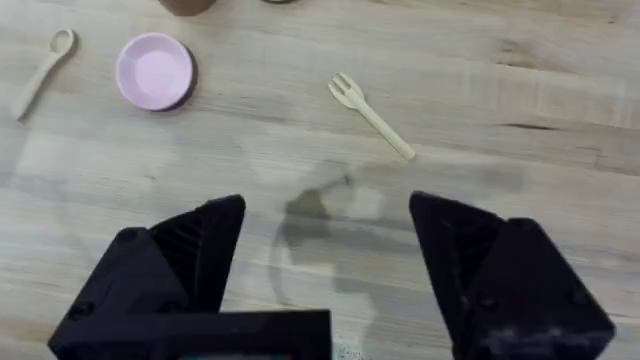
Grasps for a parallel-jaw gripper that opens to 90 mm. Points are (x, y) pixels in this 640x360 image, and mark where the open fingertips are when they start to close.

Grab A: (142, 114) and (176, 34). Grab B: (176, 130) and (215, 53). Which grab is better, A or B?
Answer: A

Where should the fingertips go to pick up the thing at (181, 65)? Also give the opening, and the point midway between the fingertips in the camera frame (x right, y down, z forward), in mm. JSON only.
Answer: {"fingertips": [[137, 111], [180, 36]], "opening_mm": 90, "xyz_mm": [-171, -105, 379]}

